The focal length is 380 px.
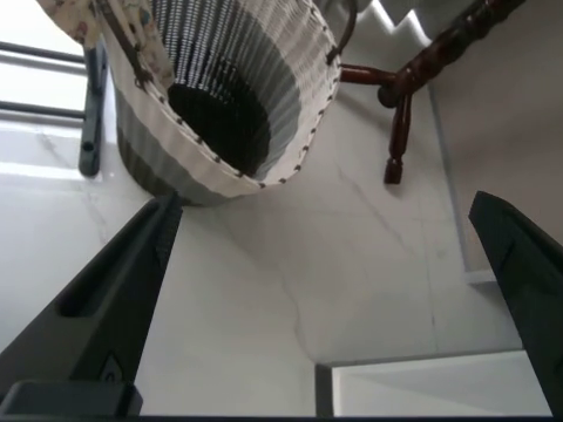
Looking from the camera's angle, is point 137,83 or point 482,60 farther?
point 482,60

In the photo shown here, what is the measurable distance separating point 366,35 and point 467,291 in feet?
3.135

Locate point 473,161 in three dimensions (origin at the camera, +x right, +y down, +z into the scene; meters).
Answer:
(0.646, -0.168, 1.249)

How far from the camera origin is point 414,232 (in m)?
1.203

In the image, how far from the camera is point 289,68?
780 millimetres

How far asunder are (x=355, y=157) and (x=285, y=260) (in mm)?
414

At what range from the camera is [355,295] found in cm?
106.3

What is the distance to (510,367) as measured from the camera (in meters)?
1.006

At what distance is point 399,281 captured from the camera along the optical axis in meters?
1.132

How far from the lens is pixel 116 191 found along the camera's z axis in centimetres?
89.4

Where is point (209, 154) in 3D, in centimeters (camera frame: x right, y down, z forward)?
(-9.6, -7.7, 51.5)

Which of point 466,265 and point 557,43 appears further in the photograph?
point 466,265

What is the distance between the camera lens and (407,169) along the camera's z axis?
126.2 centimetres

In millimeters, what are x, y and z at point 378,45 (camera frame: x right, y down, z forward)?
(354, -604, 1365)

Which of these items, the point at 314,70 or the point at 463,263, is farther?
the point at 463,263

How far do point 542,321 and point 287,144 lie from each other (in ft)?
2.023

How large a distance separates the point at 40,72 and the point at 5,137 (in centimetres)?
18.0

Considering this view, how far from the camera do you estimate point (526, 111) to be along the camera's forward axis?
3.642 feet

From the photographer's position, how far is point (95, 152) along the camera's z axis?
873 millimetres

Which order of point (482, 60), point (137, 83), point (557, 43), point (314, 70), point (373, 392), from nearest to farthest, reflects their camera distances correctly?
point (137, 83) → point (314, 70) → point (373, 392) → point (557, 43) → point (482, 60)

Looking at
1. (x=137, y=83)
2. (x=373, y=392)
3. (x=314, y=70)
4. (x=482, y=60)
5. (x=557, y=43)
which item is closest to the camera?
(x=137, y=83)

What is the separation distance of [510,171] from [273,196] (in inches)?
29.13

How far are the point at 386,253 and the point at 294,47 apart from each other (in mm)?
668
